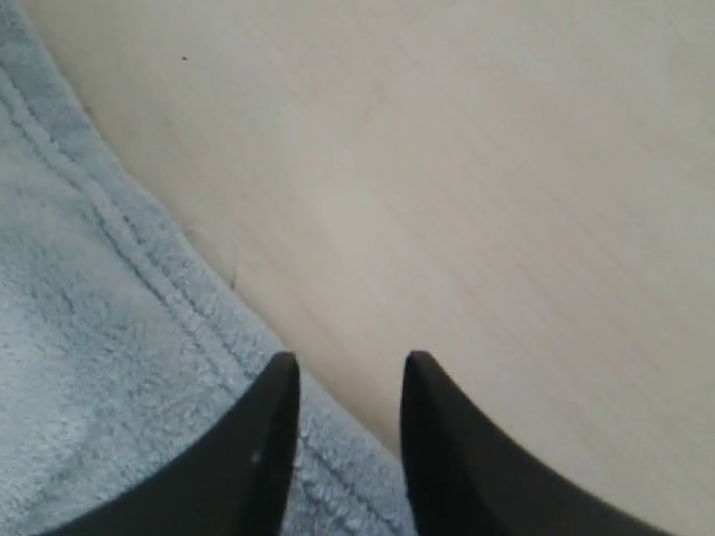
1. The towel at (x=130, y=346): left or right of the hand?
left
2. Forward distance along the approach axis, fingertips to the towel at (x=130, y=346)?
16 mm
